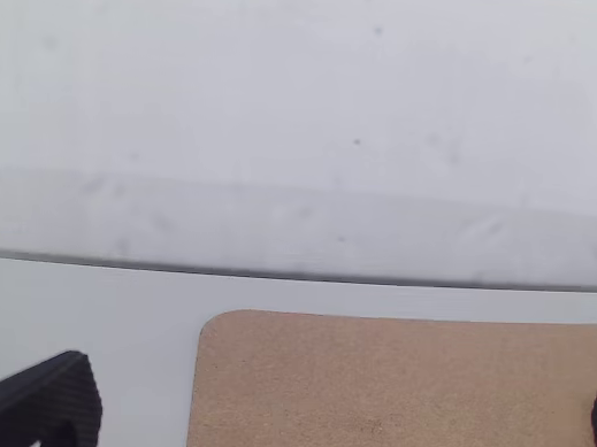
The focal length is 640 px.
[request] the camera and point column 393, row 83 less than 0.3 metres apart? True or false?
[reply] false
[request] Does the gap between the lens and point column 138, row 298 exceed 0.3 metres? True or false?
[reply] true
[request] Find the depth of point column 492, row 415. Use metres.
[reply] 0.448 metres
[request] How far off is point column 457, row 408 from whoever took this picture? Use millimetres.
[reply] 452 millimetres
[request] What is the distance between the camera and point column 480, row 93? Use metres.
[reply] 0.678 metres
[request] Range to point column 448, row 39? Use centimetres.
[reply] 63.8 centimetres
